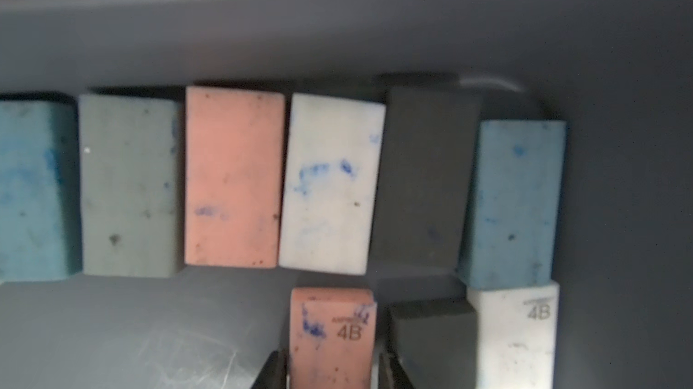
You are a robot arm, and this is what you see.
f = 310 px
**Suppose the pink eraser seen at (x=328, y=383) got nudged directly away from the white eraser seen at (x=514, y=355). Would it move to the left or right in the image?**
Left.

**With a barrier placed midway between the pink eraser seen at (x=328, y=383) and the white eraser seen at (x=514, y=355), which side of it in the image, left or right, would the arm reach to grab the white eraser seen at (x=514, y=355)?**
Right.

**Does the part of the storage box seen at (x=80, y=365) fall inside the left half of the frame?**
Yes.

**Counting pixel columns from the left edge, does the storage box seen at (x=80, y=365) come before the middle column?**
Yes.

